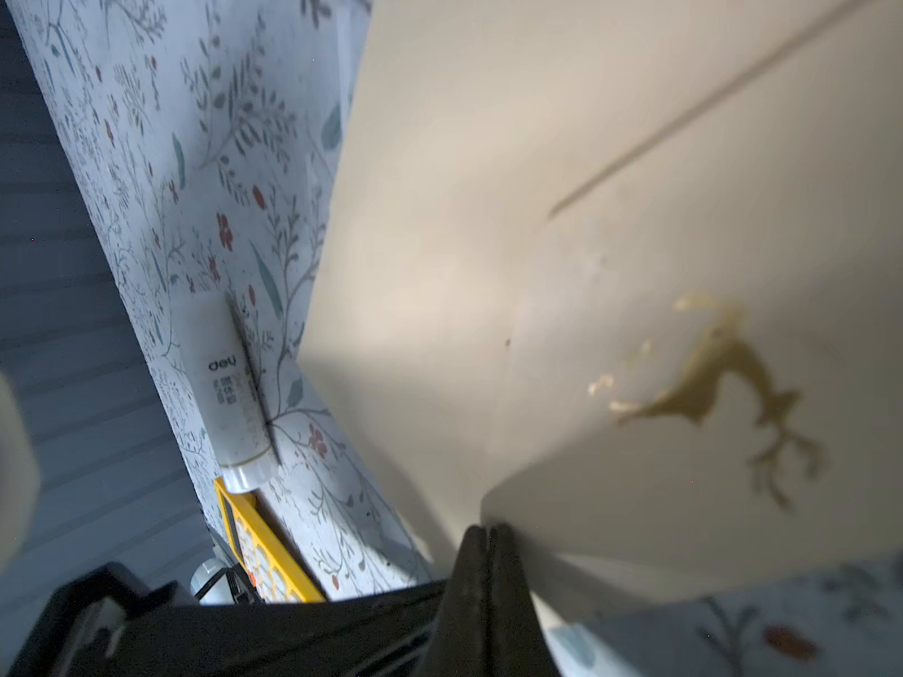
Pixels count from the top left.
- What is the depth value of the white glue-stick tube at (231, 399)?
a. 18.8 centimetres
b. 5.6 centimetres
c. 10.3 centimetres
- a
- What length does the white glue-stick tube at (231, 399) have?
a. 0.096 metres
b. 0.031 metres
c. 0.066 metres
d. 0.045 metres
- a
